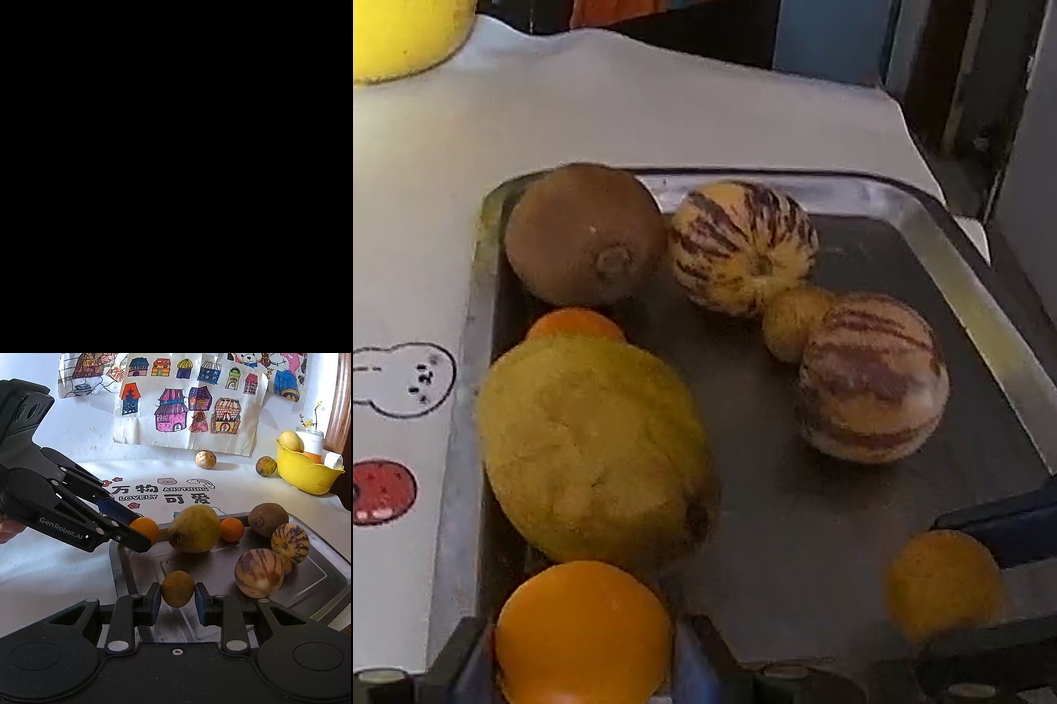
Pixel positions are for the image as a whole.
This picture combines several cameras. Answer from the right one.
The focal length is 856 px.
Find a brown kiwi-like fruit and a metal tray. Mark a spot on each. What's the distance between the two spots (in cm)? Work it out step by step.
Brown kiwi-like fruit: at (587, 234), depth ≈ 27.9 cm
Metal tray: at (1012, 440), depth ≈ 25.6 cm
Gap across the image ≈ 15.6 cm
Depth gap = 27.9 − 25.6 = 2.3 cm
Total distance = √(gap across the image² + depth gap²) = √(15.6² + 2.3²) = 15.8 cm
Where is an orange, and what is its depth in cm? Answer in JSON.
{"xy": [583, 644], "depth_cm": 15.0}
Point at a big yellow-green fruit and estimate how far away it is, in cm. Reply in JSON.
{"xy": [592, 450], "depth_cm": 18.4}
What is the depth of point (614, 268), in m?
0.281
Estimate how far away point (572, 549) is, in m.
0.188
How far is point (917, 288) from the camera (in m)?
0.323
